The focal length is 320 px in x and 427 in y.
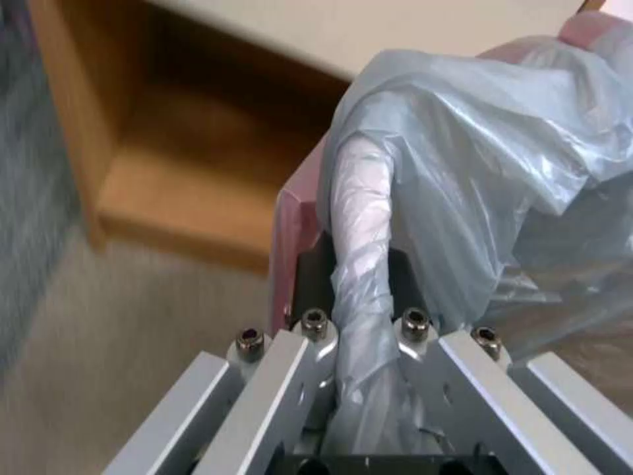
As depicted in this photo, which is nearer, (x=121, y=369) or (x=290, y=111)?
(x=121, y=369)

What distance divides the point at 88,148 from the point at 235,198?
166 mm

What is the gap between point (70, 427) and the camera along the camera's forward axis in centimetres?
32.7

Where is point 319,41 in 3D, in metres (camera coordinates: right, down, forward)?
(0.003, -0.108, 0.241)

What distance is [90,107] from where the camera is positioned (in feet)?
1.046

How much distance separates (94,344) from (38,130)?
270mm

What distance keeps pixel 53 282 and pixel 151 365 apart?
14.0 cm

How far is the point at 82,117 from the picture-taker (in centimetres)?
30.6

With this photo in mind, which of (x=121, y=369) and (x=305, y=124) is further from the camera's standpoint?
(x=305, y=124)

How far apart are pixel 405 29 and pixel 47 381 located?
42.7 centimetres

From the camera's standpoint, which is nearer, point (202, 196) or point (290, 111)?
point (202, 196)

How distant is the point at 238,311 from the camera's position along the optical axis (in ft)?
1.428

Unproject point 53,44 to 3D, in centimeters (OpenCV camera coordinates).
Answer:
(-20.4, -11.1, 25.1)

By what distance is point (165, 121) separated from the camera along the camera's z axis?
1.475 feet

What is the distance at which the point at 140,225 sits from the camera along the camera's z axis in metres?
0.383

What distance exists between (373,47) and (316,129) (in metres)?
0.315

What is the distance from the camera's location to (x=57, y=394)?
0.335m

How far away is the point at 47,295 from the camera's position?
1.223 ft

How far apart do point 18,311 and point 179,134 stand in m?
0.237

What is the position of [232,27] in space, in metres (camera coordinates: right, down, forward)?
(-0.061, -0.114, 0.237)

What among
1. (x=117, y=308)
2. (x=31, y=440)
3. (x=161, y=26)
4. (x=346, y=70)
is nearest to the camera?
(x=346, y=70)

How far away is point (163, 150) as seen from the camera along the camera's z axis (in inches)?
16.84

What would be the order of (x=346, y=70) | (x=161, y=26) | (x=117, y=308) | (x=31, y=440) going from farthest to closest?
1. (x=161, y=26)
2. (x=117, y=308)
3. (x=31, y=440)
4. (x=346, y=70)
